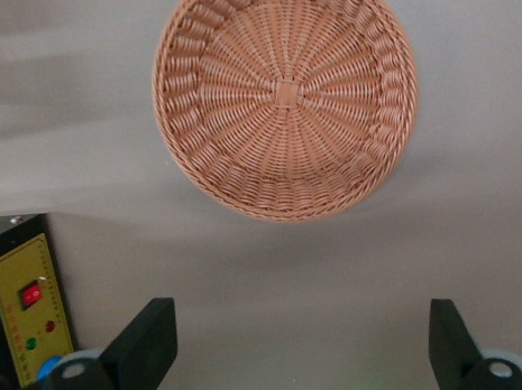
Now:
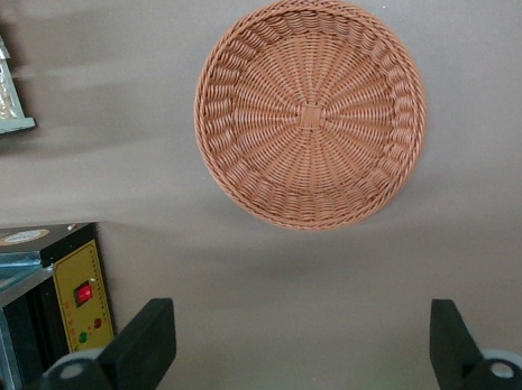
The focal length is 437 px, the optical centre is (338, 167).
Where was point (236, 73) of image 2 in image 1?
[201, 43]
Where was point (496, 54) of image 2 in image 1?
[495, 23]
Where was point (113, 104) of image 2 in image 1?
[61, 79]
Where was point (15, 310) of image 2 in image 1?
out of view
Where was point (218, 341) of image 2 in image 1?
[188, 341]
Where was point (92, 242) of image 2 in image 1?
[41, 236]
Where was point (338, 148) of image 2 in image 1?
[318, 129]
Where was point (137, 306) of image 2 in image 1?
[97, 306]
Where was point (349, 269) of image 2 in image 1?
[332, 262]
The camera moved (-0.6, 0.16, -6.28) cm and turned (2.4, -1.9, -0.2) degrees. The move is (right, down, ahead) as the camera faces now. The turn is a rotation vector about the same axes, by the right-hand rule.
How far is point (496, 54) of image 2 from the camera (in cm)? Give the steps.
In image 1: (495, 23)
Lens distortion: small
With the camera's turn undone = (495, 23) rotated by (-2.4, 1.9, 0.2) degrees = (510, 42)
Disparity in x = 510 - 496 = 14 px
Pixels from centre = 510 - 338 = 172 px
Depth = (focal length * move right - pixels from centre * move ahead) / disparity = (437 * (-0.6) - 172 * (-6.28)) / 14 = (-262.2 - (-1080.16)) / 14 = 817.96 / 14 = 58.4 cm
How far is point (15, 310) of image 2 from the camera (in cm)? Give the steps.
In image 1: out of view, so can't triangulate
Depth by eye: about 51.9 cm
